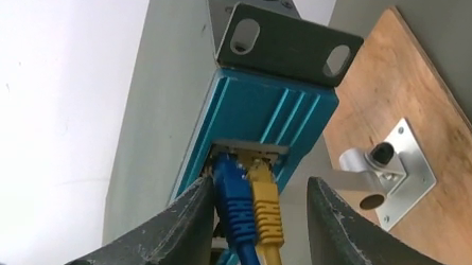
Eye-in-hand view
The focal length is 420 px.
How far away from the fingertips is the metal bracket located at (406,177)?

Close to 358 mm.

